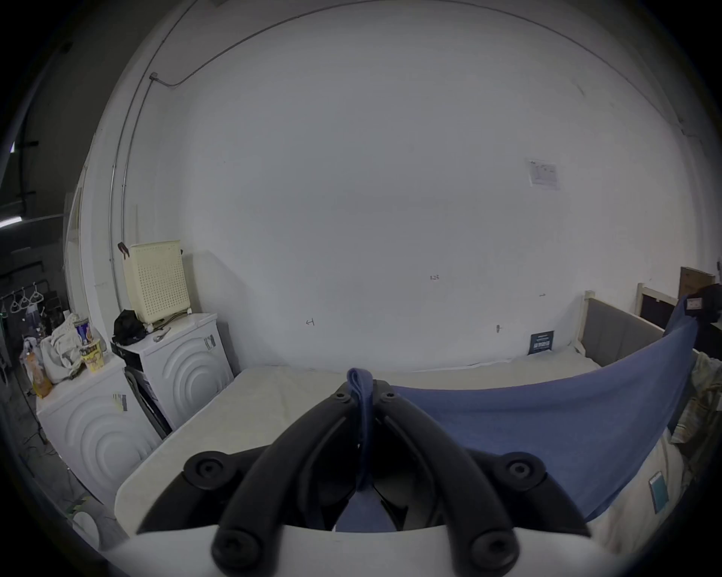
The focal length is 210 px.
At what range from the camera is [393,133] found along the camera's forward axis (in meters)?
0.84

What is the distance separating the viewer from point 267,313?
1163 mm

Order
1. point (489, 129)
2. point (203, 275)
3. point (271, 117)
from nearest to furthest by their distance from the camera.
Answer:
point (489, 129) < point (271, 117) < point (203, 275)

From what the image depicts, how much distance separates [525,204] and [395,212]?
664 millimetres

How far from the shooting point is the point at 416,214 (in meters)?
0.91

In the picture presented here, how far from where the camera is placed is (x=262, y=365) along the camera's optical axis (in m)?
1.25

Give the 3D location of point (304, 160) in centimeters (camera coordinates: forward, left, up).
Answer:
(93.8, 28.8, 65.1)

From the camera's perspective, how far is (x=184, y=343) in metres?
0.84

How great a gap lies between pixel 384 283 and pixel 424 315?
24.6 centimetres

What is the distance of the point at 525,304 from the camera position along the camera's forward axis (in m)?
0.89

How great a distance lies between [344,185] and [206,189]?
0.96m

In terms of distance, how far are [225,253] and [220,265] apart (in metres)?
0.09

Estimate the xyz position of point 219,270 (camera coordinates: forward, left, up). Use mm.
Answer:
(1175, 910, 118)

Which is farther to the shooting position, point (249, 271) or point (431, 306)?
point (249, 271)

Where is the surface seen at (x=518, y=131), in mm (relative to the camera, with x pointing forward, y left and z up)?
(703, -817, 821)

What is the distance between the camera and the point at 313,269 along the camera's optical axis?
3.451ft

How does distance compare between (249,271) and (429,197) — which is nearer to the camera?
(429,197)

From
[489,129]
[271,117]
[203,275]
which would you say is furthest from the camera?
[203,275]

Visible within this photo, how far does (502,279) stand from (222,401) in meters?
1.46

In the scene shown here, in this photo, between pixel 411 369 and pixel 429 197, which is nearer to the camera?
pixel 429 197

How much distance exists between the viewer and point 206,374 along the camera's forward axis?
94.7 cm

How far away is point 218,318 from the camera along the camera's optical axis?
4.133 ft

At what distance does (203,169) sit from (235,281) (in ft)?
2.77
